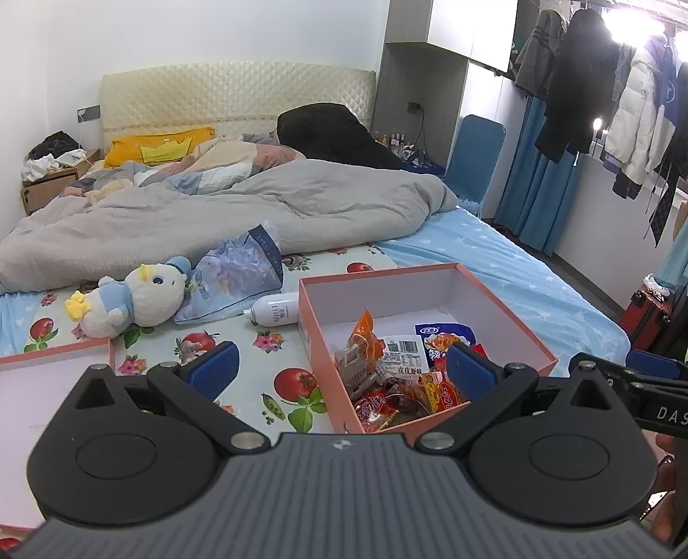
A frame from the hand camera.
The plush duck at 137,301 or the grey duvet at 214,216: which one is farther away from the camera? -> That's the grey duvet.
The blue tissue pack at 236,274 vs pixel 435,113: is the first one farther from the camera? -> No.
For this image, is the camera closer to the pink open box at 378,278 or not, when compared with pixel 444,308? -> Yes.
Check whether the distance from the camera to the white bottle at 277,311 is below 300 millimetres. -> No.
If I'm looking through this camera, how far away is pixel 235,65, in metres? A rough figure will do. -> Pixel 235,65 sits about 1.57 metres away.
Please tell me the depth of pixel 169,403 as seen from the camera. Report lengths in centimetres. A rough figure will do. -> Close to 7 centimetres.
